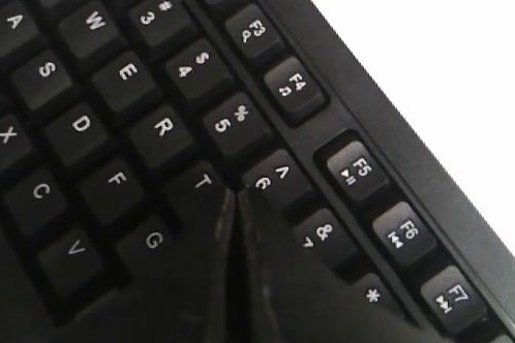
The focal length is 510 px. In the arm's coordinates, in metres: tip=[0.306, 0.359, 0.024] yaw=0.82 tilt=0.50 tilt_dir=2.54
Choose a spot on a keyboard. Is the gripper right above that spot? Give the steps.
Keyboard: at (85, 67)
Where the gripper would land: (237, 243)
Gap right in the picture ≈ -0.044 m
Gap up in the picture ≈ 0.048 m
Picture right, in the arm's axes = (cos(yaw), sin(yaw)) = (cos(0.82), sin(0.82)) = (0.682, 0.731)
Picture up, in the arm's axes = (-sin(yaw), cos(yaw)) = (-0.731, 0.682)
Move = gap right × picture right + gap up × picture up = -0.044 × (0.682, 0.731) + 0.048 × (-0.731, 0.682) = (-0.065, 0.001) m
New position = tip + move = (0.306, 0.359) + (-0.065, 0.001) = (0.241, 0.360) m
Length of the move = √((-0.065)² + 0.001²) = 0.065 m
Lined up (within 0.02 m)? 0.065 ≥ 0.02, so no
